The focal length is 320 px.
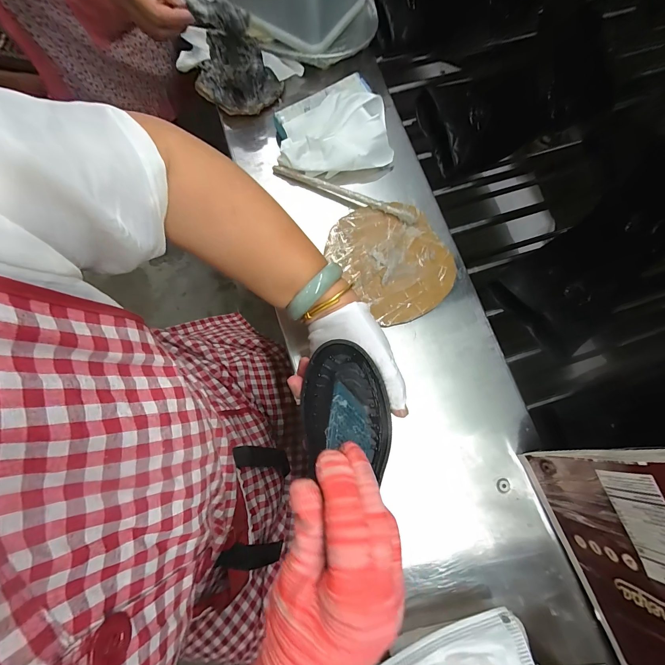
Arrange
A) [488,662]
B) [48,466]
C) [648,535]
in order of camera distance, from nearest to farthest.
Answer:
[48,466] → [648,535] → [488,662]

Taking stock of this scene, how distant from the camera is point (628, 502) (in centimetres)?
23.8

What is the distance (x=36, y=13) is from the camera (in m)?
0.553

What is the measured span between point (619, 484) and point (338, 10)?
0.634 meters

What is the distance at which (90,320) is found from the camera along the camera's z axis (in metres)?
0.179

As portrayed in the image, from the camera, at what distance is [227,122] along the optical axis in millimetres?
455

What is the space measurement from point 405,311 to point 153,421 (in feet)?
0.926

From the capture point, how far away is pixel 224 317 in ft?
1.998

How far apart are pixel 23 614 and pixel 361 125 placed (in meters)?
0.508

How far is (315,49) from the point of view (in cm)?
45.2

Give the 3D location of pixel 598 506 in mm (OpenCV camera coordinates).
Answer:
(228, 149, 267)

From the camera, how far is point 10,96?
181 millimetres

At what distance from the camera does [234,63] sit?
39.8 cm

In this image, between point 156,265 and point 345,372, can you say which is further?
point 156,265

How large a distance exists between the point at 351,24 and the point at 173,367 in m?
0.565

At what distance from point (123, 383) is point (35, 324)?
54 mm

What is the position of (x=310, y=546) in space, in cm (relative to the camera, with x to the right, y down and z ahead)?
(-1.2, 11.9, 17.5)

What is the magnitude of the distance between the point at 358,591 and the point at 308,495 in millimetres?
51

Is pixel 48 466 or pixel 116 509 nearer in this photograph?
pixel 48 466

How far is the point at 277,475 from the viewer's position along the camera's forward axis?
1.398 feet

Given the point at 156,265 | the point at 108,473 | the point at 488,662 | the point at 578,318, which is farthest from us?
the point at 156,265

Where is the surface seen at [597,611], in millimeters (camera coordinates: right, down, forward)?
(260, 273, 304)

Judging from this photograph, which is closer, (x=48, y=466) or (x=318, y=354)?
(x=48, y=466)
